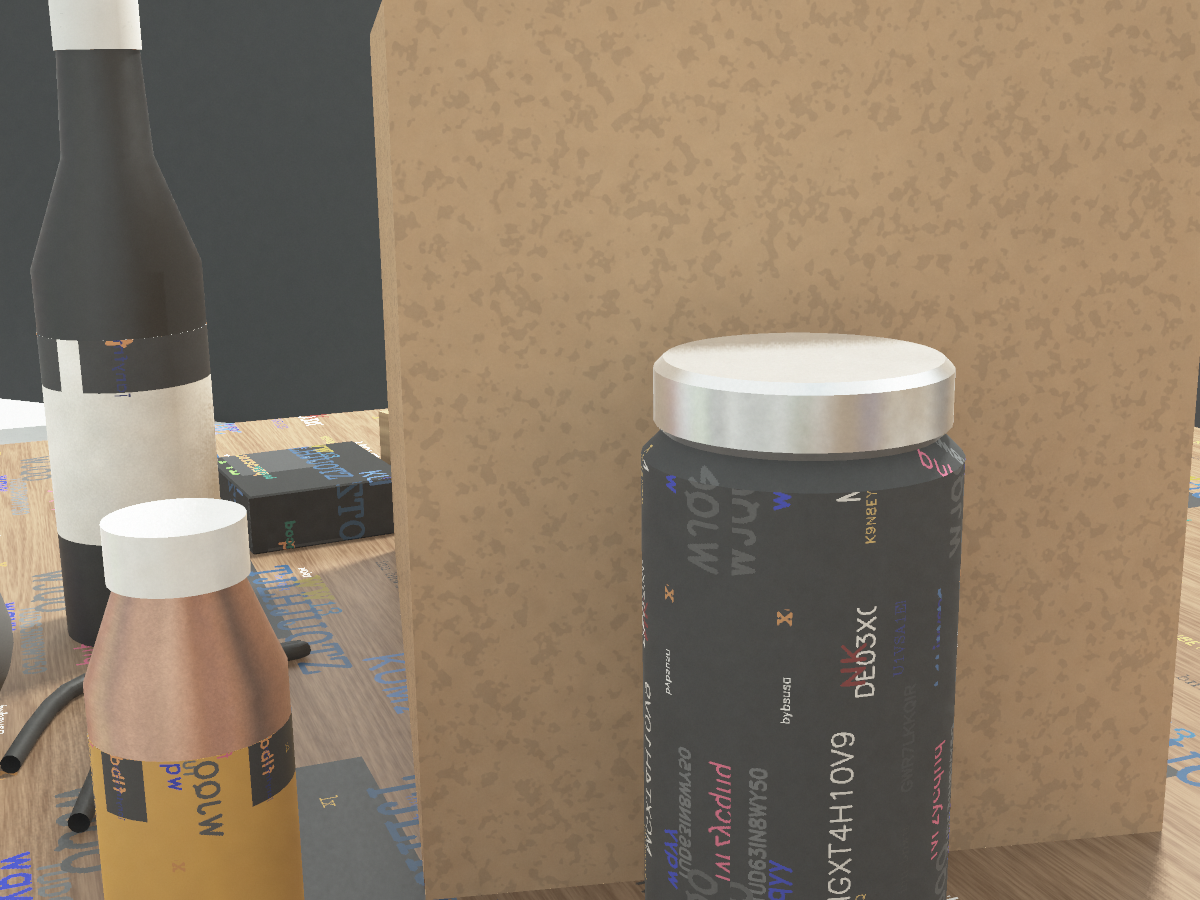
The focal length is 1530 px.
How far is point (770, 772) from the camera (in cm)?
29.8
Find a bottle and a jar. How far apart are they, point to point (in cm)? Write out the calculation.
Bottle: pixel (190, 714), depth ≈ 31.1 cm
Jar: pixel (800, 619), depth ≈ 29.0 cm
Gap across the image ≈ 12.3 cm
Depth gap = 31.1 - 29.0 = 2.1 cm
Total distance = sqrt(gap across the image^2 + depth gap^2) = sqrt(12.3^2 + 2.1^2) = 12.5 cm
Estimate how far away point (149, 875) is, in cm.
31.9
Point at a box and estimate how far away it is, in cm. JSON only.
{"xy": [309, 495], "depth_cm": 67.7}
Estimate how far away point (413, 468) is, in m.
0.361
